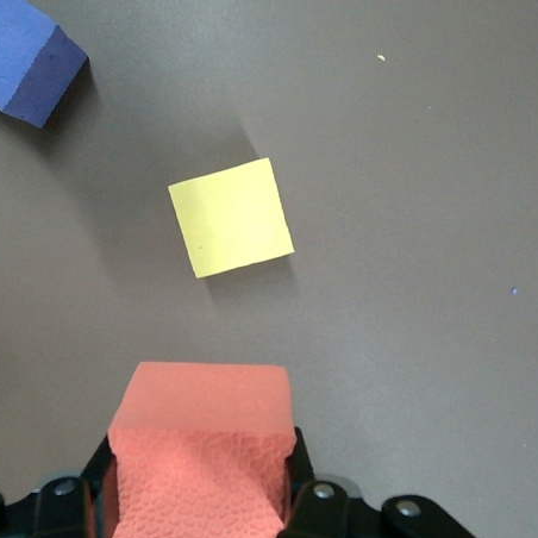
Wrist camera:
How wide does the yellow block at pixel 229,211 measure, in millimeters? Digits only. 62
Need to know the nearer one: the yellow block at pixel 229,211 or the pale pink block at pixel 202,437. pale pink block
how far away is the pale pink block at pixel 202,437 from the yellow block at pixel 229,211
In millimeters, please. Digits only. 172
